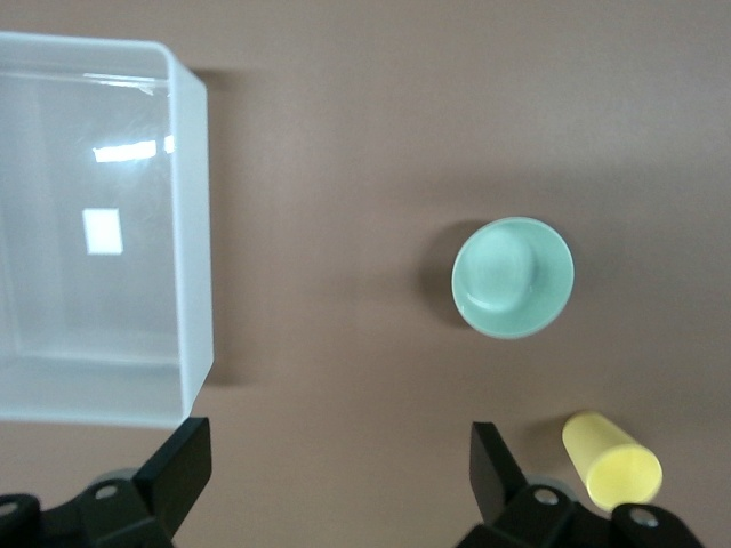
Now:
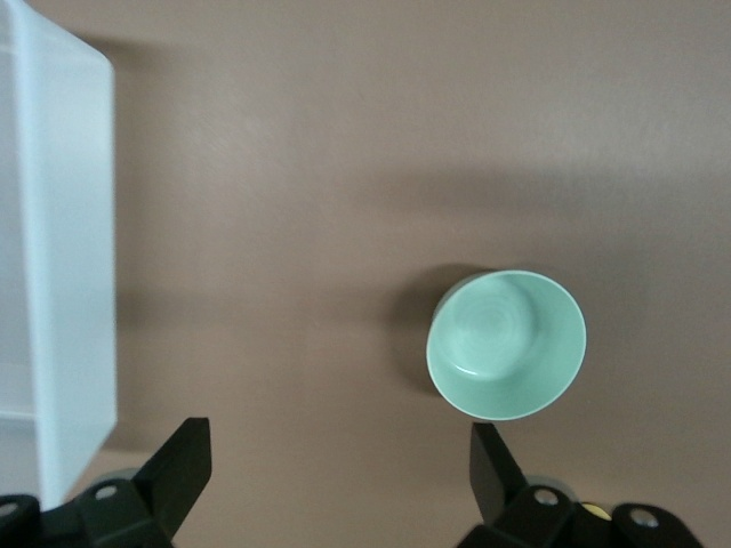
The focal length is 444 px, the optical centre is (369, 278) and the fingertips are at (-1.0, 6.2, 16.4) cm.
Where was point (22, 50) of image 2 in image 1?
[171, 86]
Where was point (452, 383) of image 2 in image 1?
[473, 311]
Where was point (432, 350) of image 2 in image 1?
[456, 288]
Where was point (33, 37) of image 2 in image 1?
[176, 73]
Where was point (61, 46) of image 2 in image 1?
[183, 77]
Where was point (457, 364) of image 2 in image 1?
[476, 299]
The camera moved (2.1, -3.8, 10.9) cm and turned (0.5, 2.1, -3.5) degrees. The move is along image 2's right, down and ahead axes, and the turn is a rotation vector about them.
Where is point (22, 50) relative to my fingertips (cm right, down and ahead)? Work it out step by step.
Match in image 1: (171, 86)
Lens distortion: small
With the camera's turn undone = (171, 86) rotated by (-0.5, -2.1, 3.5) degrees = (164, 75)
Shift in x = 164 - 22 = 142 px
Pixels from centre = 164 - 369 = -205 px
Depth = (focal length * move right - pixels from centre * move ahead) / shift = (444 * 2.1 - (-205) * 10.9) / 142 = (932.4 - (-2234.5)) / 142 = 3166.9 / 142 = 22.3 cm
Right of the camera ~ -17.6 cm
Down from the camera ~ -11.6 cm
Offset = (right, down, depth) - fingertips = (-17.6, -11.6, 22.3) - (-1.0, 6.2, 16.4) = (-16.6, -17.8, 5.9) cm
Would the fingertips close on that exact spot? no
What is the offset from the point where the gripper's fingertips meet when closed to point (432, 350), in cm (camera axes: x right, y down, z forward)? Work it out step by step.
Match in image 1: (456, 288)
Lens distortion: small
With the camera's turn undone = (456, 288) rotated by (-0.5, -2.1, 3.5) degrees = (438, 297)
Shift in y = 297 - 350 = -53 px
Pixels from centre = 297 - 278 = 19 px
Depth = (focal length * move down - pixels from centre * move ahead) / shift = (444 * (-3.8) - 19 * 10.9) / (-53) = (-1687.2 - 207.1) / (-53) = -1894.3 / (-53) = 35.7 cm
Right of the camera = (x - centre x) * depth / focal length = (432 - 369) * 35.7 / 444 = 5.1 cm
Down from the camera = (y - centre y) * depth / focal length = (350 - 278) * 35.7 / 444 = 5.8 cm
Offset = (right, down, depth) - fingertips = (5.1, 5.8, 35.7) - (-1.0, 6.2, 16.4) = (6.1, -0.4, 19.3) cm
Would the fingertips close on that exact spot? no
